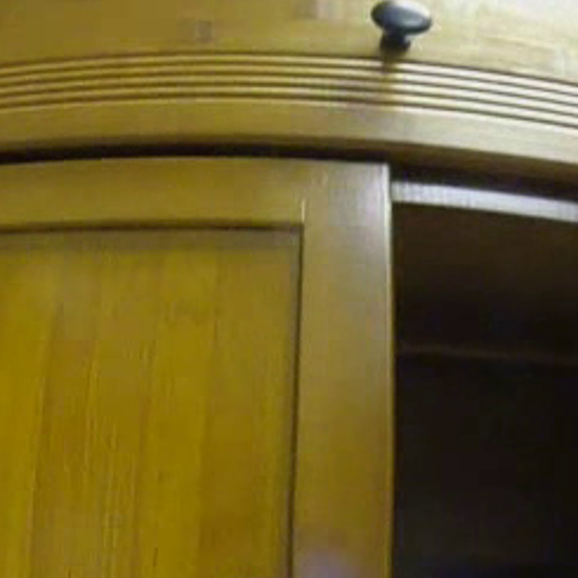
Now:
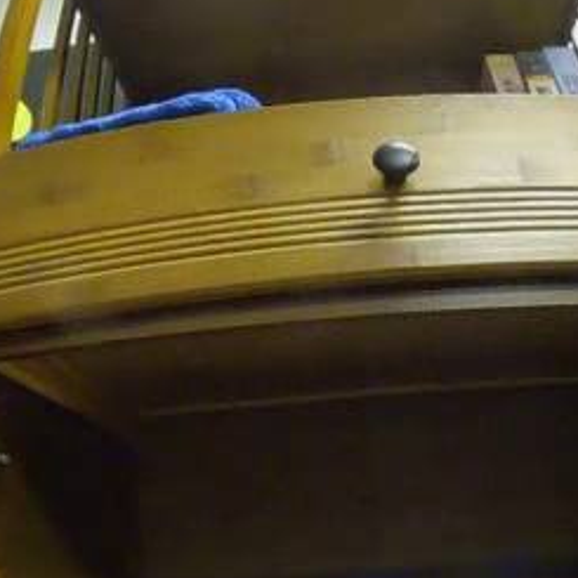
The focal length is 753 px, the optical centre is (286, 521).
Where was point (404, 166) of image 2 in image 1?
[411, 27]
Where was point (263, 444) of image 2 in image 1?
hidden
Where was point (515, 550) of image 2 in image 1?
[446, 551]
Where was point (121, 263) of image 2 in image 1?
[14, 104]
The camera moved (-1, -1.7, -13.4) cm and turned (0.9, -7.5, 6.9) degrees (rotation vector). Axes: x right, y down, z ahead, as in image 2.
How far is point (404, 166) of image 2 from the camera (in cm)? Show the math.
Match in image 1: (411, 27)
Lens distortion: too large to triangulate
Depth by eye ≈ 40.0 cm
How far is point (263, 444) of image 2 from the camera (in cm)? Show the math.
Match in image 1: hidden, so can't triangulate
Depth by eye ≈ 83.4 cm
